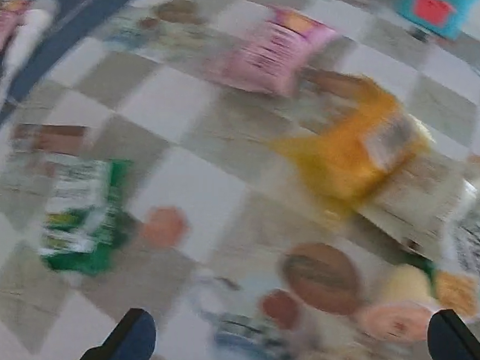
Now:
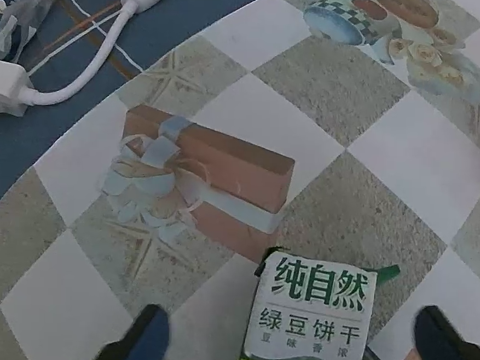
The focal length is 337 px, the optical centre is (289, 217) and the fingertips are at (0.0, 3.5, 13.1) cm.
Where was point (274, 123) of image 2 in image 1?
[79, 111]
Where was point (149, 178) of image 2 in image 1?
[21, 158]
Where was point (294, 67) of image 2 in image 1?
[93, 77]
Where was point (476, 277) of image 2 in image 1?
[197, 157]
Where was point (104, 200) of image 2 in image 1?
[2, 176]
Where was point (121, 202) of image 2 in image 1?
[10, 174]
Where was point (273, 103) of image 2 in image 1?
[80, 100]
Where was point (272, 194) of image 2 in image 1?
[76, 146]
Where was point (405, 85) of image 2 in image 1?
[157, 63]
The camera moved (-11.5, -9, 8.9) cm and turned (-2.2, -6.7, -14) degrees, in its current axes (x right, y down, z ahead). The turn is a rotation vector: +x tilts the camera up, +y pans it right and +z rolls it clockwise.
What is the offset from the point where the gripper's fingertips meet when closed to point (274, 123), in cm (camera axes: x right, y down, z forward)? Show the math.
Match in image 1: (79, 111)
Lens distortion: too large to triangulate
Depth by eye ≈ 16.0 cm
Right of the camera = (x − centre x) × depth ÷ focal length = (274 − 289) × 16.0 ÷ 337 = -0.7 cm
Down from the camera = (y − centre y) × depth ÷ focal length = (123 − 217) × 16.0 ÷ 337 = -4.5 cm
From the fingertips = (right, down, depth) − fingertips = (-0.7, -4.5, 16.0) − (0.0, 3.5, 13.1) = (-0.7, -8.0, 2.9) cm
If I closed now, would that point be between the fingertips? no
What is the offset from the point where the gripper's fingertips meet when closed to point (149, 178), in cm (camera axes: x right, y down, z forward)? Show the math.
Match in image 1: (21, 158)
Lens distortion: too large to triangulate
Depth by eye ≈ 14.7 cm
Right of the camera ≈ -6.6 cm
Down from the camera ≈ -1.8 cm
From the fingertips = (right, down, depth) − fingertips = (-6.6, -1.8, 14.7) − (0.0, 3.5, 13.1) = (-6.6, -5.3, 1.6) cm
If I closed now, would that point be between the fingertips? no
